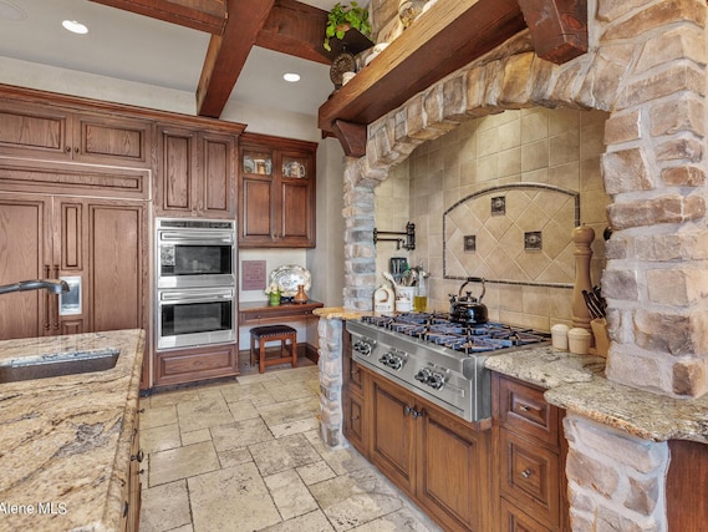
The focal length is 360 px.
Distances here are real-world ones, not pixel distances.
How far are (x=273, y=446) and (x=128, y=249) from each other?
2158 millimetres

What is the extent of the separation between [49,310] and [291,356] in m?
2.37

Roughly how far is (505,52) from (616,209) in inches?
31.9

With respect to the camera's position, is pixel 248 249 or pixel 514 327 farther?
pixel 248 249

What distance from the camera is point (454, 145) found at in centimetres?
257

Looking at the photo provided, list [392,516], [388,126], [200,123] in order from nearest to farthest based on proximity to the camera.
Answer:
[392,516] < [388,126] < [200,123]

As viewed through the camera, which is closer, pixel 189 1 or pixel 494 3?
pixel 494 3

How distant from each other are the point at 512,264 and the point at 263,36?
2.14 metres

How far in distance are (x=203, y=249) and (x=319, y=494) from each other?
2.42 meters

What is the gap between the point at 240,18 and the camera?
2.08 meters

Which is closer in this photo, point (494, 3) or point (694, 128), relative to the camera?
point (694, 128)

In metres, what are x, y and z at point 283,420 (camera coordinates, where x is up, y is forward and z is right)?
(-1.25, 2.93, -0.58)

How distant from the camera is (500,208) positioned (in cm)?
226

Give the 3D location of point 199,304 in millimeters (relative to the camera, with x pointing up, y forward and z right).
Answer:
(-375, 3484, -1508)

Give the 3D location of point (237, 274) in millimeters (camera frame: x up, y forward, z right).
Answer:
(-88, 3649, -1194)

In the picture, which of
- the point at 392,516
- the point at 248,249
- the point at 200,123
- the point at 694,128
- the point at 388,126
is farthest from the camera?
the point at 248,249

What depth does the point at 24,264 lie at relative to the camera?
2888mm

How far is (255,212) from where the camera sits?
4063 mm

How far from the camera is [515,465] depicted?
4.64 feet

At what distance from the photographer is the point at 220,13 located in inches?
82.0

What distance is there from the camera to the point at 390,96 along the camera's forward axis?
204 cm

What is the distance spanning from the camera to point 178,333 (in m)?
3.41

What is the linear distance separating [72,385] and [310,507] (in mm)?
1363
